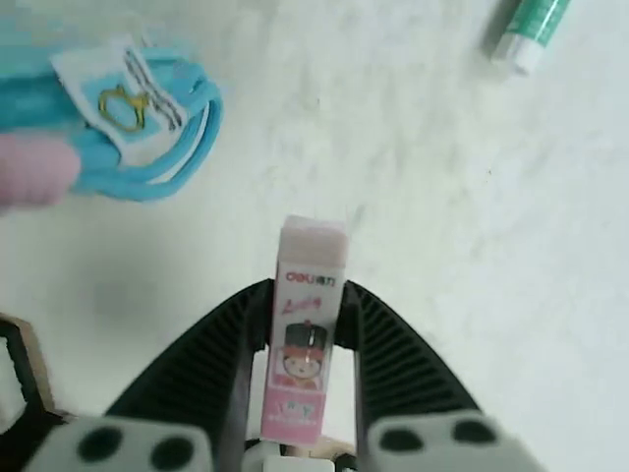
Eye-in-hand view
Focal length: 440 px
Question: Would it be correct to say the green glue stick at column 525, row 39 sits farther from the lens than the pink boxed eraser at column 313, row 246?
Answer: Yes.

Question: If something is placed just left of the pink boxed eraser at column 313, row 246 in the picture, is it on the side of the pink boxed eraser at column 313, row 246 that faces the green glue stick at column 525, row 39?
Answer: No.

Question: What sign is the green glue stick at column 525, row 39's horizontal offset from centre if leftward counts as positive, negative or positive?
Answer: Negative.

Question: Viewed upside down, would the pink boxed eraser at column 313, row 246 look lower in the photo than the green glue stick at column 525, row 39?
Answer: No.

